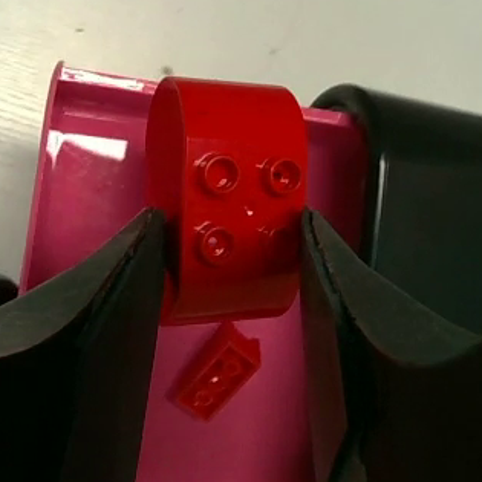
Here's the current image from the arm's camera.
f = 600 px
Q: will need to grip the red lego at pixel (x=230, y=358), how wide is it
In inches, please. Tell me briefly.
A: Approximately 0.8 inches.
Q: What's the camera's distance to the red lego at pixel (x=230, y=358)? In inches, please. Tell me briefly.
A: Somewhere near 8.3 inches.
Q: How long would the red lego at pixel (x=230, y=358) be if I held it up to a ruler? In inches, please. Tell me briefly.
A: Looks like 1.3 inches.
